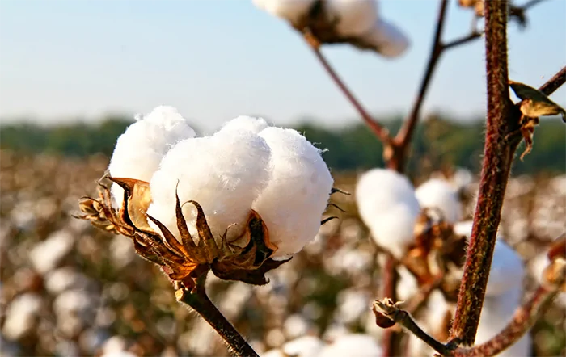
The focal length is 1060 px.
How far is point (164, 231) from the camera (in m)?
0.243
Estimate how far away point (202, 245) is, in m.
0.245
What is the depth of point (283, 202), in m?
0.247
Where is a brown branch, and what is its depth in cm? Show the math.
Position in the image: (348, 93)
Edge pixels: (304, 34), (387, 142)
Span in the image = √((387 - 304)² + (142 - 34)²) = 136 px
True span ≈ 6.0 cm
Depth = focal length · true span / span in the image = 1060 · 6.0 / 136 = 46.8 cm
